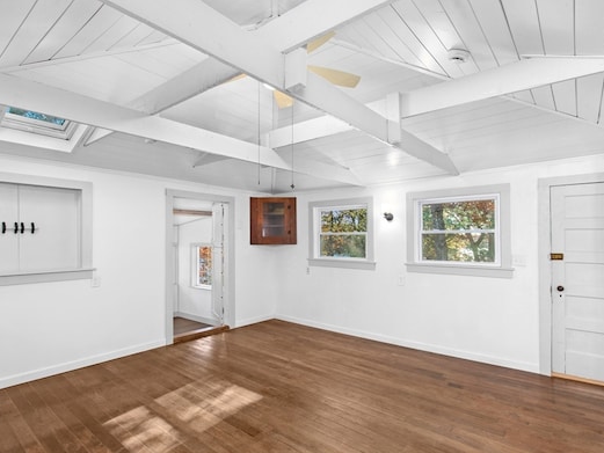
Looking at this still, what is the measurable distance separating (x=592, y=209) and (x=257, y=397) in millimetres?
3819

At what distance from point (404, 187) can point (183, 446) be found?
3.87 metres

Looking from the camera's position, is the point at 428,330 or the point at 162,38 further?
the point at 428,330

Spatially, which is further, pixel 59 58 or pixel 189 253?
pixel 189 253

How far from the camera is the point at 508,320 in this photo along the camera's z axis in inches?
155

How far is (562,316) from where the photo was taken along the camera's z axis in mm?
3635

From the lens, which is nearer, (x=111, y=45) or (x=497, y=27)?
(x=497, y=27)

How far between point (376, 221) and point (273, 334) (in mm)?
2327

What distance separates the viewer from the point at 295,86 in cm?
152

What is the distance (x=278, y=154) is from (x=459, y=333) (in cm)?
311

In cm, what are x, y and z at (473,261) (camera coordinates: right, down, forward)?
(215, 44, 430)

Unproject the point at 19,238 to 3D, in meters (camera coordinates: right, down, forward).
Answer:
(-2.96, 0.12, 3.65)

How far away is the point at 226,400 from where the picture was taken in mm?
3156

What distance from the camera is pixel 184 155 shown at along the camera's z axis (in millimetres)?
4252

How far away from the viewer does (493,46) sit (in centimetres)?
166

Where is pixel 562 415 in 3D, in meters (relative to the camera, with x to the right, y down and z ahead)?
(2.18, 1.58, 2.85)

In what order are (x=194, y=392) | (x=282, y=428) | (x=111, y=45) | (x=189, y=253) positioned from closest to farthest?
(x=111, y=45)
(x=282, y=428)
(x=194, y=392)
(x=189, y=253)

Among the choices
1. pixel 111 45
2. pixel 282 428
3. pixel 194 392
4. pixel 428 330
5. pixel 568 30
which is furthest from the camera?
pixel 428 330

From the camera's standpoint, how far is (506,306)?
13.0ft

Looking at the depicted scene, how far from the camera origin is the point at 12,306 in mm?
3508

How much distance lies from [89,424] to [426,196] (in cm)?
428

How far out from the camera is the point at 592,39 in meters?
1.34

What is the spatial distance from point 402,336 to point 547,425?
2.13 metres
